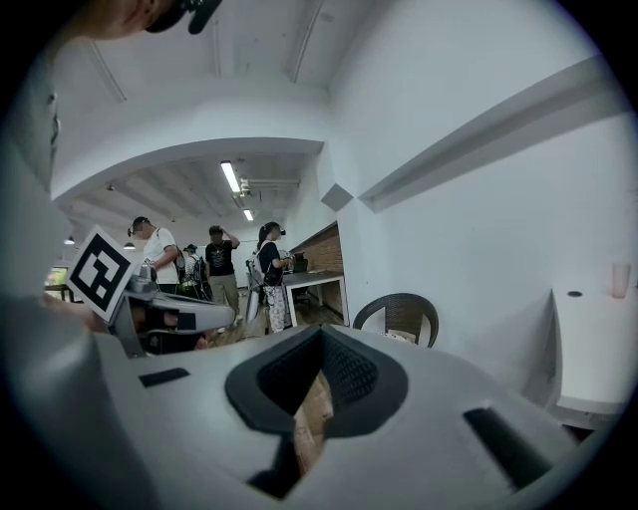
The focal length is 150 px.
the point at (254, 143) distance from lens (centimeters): 119.4
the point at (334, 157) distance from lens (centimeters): 123.3
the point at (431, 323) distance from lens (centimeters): 68.7
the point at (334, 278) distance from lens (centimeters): 194.3
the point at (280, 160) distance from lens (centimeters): 288.0
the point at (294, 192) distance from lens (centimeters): 391.8
